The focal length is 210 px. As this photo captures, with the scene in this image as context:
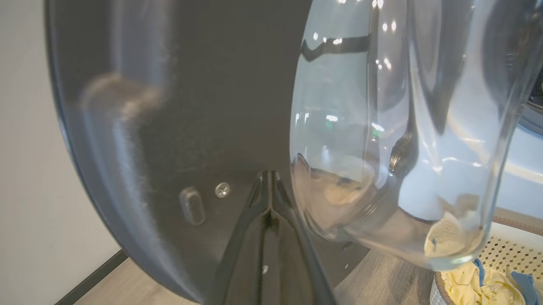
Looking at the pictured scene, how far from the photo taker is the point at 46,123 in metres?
0.440

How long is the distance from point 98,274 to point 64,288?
94 mm

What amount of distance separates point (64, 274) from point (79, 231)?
5.02 inches

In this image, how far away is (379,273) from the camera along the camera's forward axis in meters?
0.505

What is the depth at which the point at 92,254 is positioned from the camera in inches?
23.77

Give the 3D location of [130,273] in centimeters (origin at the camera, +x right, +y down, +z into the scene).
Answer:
(-47.1, 41.7, 67.1)

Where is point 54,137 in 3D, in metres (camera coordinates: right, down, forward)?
(-0.505, -0.025, 0.460)

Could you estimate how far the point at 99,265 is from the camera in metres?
0.632

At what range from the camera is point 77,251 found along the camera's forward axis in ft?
1.851

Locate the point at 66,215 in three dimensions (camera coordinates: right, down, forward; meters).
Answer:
(-0.538, 0.176, 0.519)

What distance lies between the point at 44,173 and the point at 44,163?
0.024m

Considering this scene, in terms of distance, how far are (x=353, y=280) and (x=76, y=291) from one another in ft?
2.567

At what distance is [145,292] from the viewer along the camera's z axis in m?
0.615

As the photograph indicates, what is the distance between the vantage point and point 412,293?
45.2cm

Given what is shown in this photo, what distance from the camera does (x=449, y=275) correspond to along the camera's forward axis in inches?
15.85

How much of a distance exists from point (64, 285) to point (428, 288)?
3.083 feet

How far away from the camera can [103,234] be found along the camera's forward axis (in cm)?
62.6
